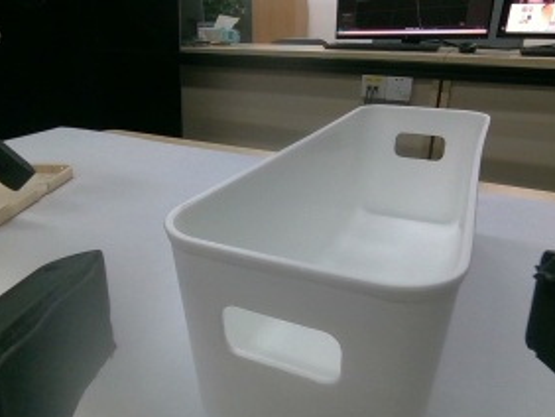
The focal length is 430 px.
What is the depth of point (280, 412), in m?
0.156
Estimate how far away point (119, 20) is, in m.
1.431
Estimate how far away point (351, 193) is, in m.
0.354
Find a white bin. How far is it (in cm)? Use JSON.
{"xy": [321, 246], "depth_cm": 31.1}
